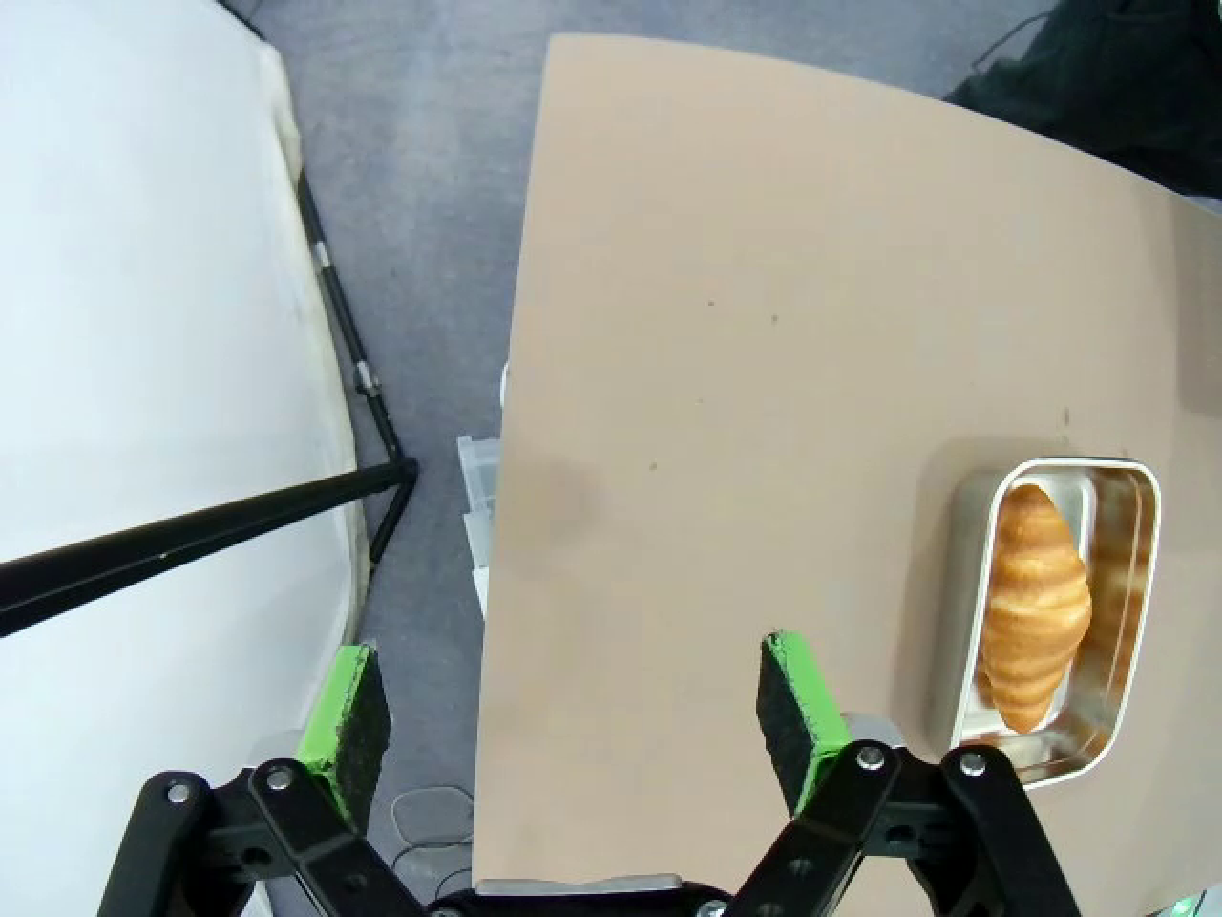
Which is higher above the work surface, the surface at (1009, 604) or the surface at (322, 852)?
the surface at (322, 852)
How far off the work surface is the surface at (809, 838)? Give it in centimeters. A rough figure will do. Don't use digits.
twenty-six centimetres
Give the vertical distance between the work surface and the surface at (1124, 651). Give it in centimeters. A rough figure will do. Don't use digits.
five centimetres
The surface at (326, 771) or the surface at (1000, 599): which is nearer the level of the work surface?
the surface at (1000, 599)
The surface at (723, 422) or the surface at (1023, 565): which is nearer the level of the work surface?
the surface at (723, 422)
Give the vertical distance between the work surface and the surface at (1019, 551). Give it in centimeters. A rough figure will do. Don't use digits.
three centimetres
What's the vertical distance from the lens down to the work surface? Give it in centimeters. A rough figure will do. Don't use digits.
thirty-three centimetres
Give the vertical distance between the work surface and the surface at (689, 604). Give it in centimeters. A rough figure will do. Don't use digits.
zero centimetres
